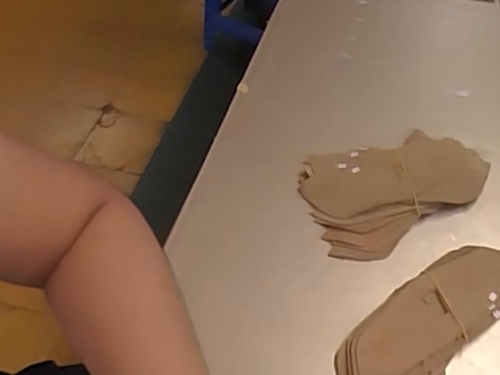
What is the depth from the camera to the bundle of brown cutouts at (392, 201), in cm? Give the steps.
Opposite edges: (311, 213), (490, 169)
Physical span across the line of sight ~ 18.6 cm
Span in the image = sqrt((490 - 311)**2 + (213 - 169)**2) = 184 px
Focal length ~ 540 px
Depth = focal length * physical span / span in the image = 540 * 18.6 / 184 = 54.6 cm
